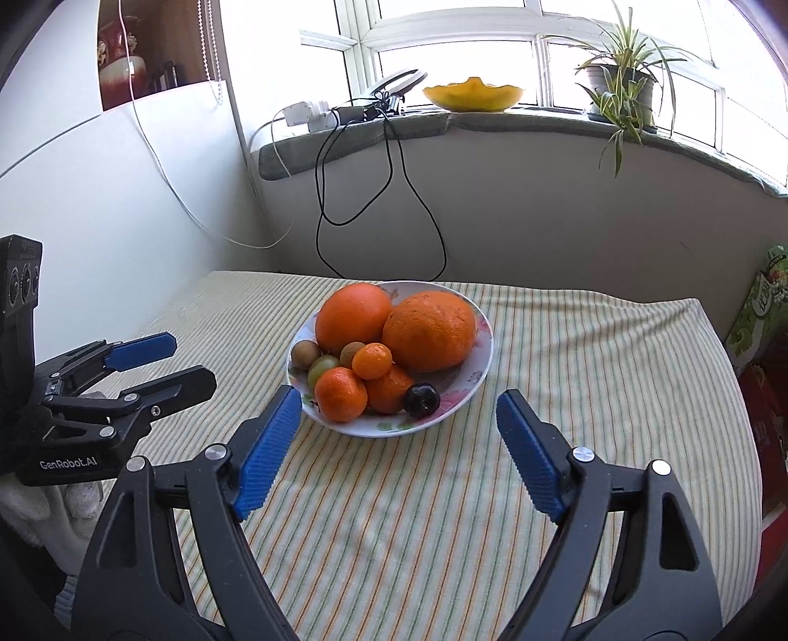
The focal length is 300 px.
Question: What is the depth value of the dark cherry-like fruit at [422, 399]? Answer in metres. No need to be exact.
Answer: Roughly 0.19 meters.

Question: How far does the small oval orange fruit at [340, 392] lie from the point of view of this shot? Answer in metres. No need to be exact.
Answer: Roughly 0.19 meters.

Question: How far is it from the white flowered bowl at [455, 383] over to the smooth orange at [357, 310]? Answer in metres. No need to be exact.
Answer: Roughly 0.10 meters.

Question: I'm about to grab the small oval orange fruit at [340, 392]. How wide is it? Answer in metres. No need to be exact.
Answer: Roughly 0.03 meters.

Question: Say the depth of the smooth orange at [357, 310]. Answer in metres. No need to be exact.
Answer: Roughly 0.25 meters.

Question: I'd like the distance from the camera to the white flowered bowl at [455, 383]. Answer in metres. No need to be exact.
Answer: Roughly 0.22 meters.

